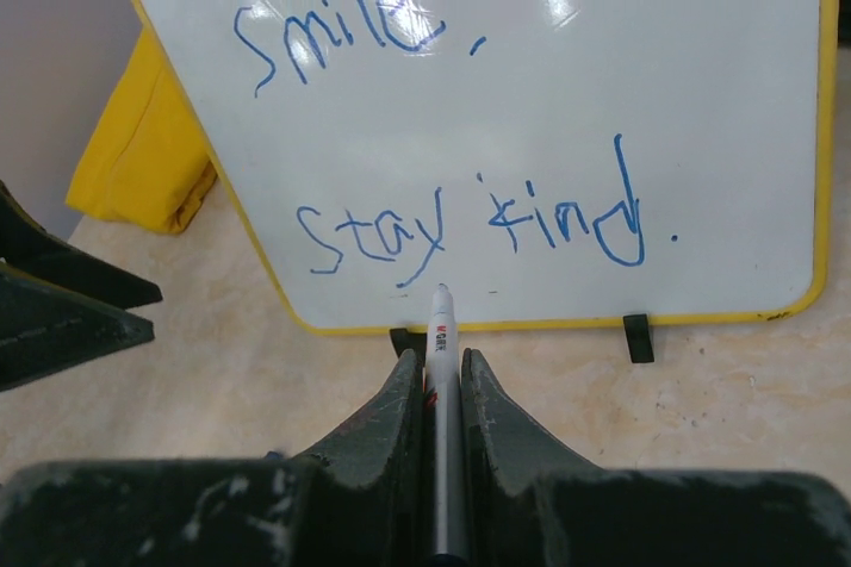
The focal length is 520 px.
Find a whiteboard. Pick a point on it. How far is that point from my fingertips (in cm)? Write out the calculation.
Where the fingertips would meet: pixel (448, 360), depth ≈ 14.9 cm
Whiteboard: pixel (547, 154), depth ≈ 26.6 cm
Ahead = object depth − fingertip depth = 26.6 − 14.9 = 11.7 cm
Right of the fingertips ≈ 4.8 cm
Down from the fingertips ≈ -9.0 cm
Straight-line distance = √(ahead² + right² + down²) = √(11.7² + 4.8² + (-9.0)²) = 15.5 cm
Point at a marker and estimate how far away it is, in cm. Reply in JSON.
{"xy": [441, 411], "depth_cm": 11.3}
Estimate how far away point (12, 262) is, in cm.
32.3
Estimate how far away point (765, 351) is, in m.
0.291
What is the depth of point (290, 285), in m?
0.383
